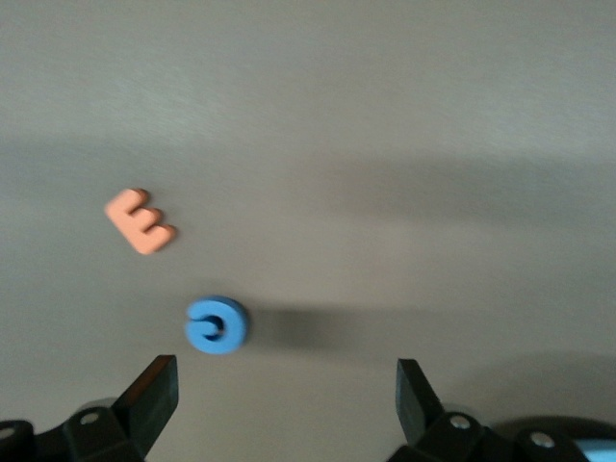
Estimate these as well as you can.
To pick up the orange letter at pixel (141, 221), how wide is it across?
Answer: My estimate is 1 inch.
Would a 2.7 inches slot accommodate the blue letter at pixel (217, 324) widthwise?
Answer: yep
